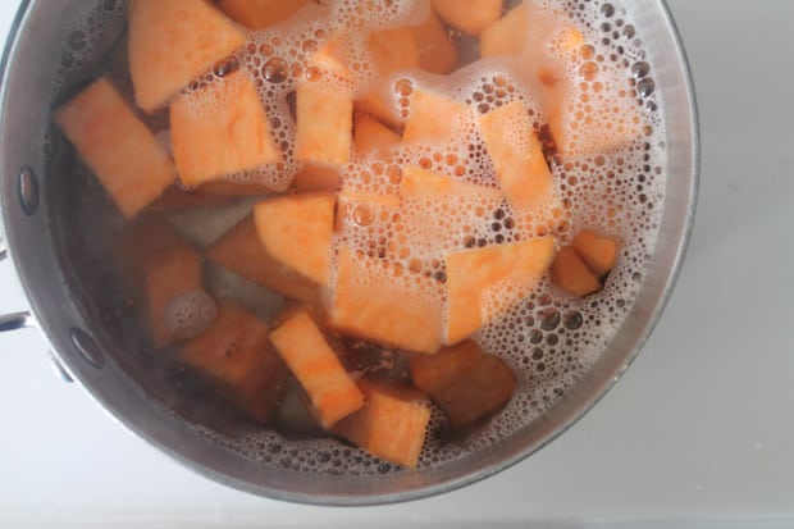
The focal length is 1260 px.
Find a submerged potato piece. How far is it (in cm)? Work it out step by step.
Position in the image: (117, 146)
Endpoints: (78, 94), (154, 199)
Size in the image = sqrt((154 - 78)^2 + (199 - 94)^2) = 130 px
True size ≈ 3.8 cm
Depth = focal length * true size / size in the image = 1260 * 3.8 / 130 = 36.8 cm
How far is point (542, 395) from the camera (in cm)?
37.1
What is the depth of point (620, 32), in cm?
37.3
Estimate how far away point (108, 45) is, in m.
0.375
